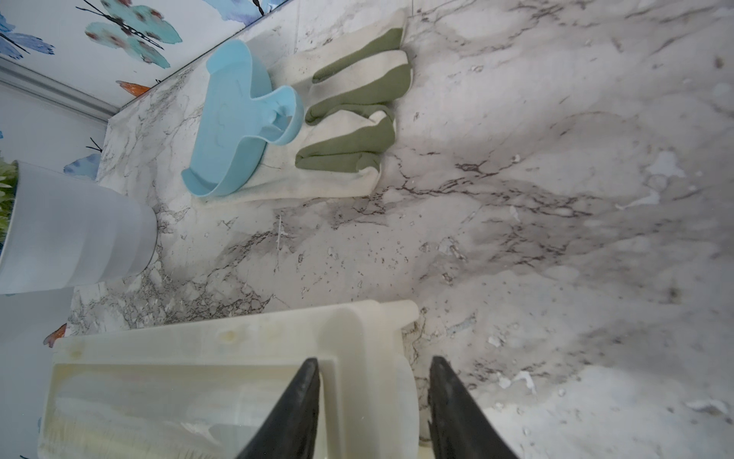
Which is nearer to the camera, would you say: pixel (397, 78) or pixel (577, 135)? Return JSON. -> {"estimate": "pixel (577, 135)"}
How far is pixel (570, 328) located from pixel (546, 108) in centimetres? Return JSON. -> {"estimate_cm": 10.7}
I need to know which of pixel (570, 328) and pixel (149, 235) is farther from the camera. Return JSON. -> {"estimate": "pixel (149, 235)"}
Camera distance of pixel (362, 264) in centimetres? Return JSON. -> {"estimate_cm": 18.1}
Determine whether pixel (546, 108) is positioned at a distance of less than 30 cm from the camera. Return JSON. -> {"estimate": true}
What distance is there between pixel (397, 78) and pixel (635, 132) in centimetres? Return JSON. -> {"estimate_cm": 13.2}
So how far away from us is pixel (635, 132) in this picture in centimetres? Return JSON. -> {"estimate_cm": 12.1}
